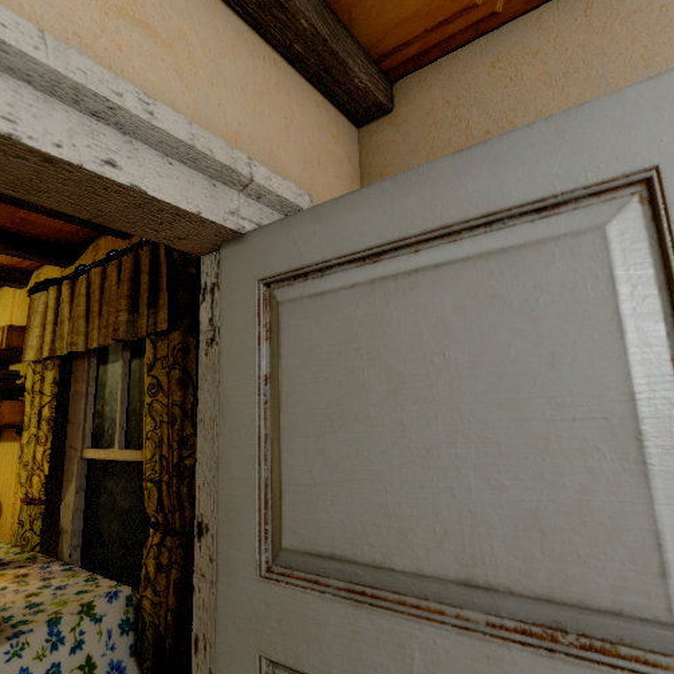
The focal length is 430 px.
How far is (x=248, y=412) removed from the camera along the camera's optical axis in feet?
3.46

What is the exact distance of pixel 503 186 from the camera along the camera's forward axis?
0.75 meters

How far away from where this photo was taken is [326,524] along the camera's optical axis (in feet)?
2.91

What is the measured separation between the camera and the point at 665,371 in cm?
61

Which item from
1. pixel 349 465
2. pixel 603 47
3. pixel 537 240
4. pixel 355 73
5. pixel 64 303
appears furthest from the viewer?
pixel 64 303

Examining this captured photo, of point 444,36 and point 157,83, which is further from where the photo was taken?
point 444,36

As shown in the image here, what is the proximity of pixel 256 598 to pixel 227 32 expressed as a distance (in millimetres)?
1469

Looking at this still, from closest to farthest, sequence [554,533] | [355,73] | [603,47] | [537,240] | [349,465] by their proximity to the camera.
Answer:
[554,533], [537,240], [349,465], [603,47], [355,73]

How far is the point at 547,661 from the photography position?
0.64 m

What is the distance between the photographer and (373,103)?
1.63 m

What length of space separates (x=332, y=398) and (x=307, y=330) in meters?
0.17

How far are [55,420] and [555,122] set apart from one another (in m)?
3.44

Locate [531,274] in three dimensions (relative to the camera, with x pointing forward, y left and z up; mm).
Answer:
(711, -323, 106)

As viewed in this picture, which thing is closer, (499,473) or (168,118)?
(499,473)

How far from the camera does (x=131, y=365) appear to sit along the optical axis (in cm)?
266

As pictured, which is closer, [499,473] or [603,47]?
[499,473]

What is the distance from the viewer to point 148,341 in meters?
2.15

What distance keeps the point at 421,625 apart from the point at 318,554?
0.77ft

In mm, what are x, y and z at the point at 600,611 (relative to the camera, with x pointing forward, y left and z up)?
(612, -368, -382)

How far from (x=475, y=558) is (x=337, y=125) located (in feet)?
4.97

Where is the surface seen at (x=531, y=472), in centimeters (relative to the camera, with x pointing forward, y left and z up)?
(68, -30, -21)

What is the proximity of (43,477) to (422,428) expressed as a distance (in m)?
2.89

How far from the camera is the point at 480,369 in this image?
0.74 meters
